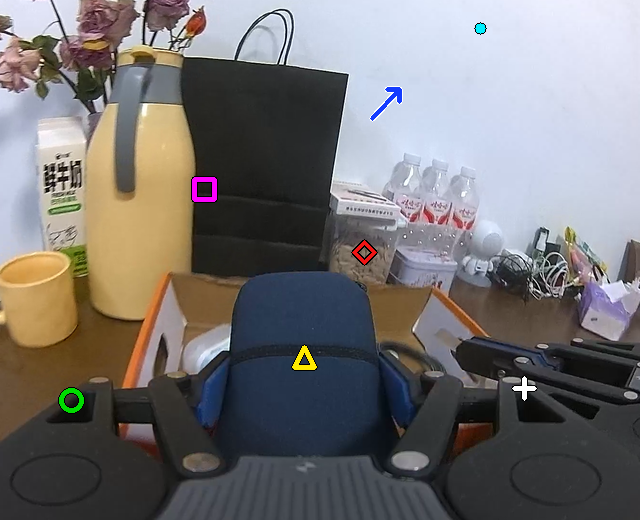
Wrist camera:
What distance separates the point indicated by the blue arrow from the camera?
That's 58.8 cm.
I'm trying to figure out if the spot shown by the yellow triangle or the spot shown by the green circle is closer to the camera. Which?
Pretty sure it's the spot shown by the green circle.
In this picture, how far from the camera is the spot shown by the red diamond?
Around 54.7 cm.
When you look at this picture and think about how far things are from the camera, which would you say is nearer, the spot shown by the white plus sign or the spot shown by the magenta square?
The spot shown by the white plus sign, by the look of it.
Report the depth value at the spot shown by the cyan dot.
I'd estimate 56.1 cm.
